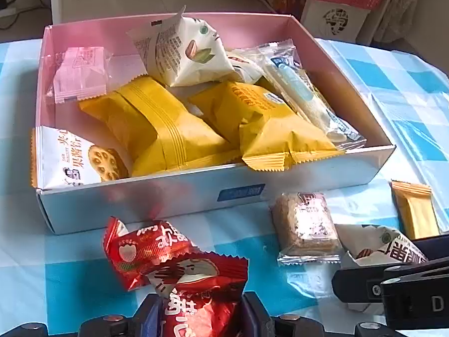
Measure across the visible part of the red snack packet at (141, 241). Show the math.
True size ≈ 3.9 cm
Opposite edges: (110, 261), (169, 224)
Size in the image = √((169 - 110)² + (261 - 224)²) = 70 px
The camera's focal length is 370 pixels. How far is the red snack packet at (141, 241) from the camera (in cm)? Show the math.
Distance from the camera = focal length · true size / size in the image = 370 · 3.9 / 70 = 20.6 cm
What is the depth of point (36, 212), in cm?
23.4
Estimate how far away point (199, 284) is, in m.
0.140
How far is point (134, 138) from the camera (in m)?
0.243
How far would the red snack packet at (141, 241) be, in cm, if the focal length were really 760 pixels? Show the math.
Distance from the camera = focal length · true size / size in the image = 760 · 3.9 / 70 = 42.3 cm
